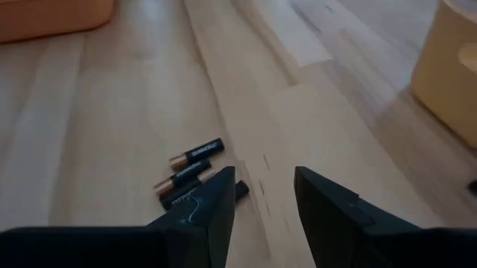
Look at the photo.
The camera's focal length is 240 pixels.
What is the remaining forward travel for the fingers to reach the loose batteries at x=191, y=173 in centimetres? 5.7 cm.
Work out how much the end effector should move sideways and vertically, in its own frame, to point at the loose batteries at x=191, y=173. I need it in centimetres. Left 4.5 cm and down 3.0 cm.
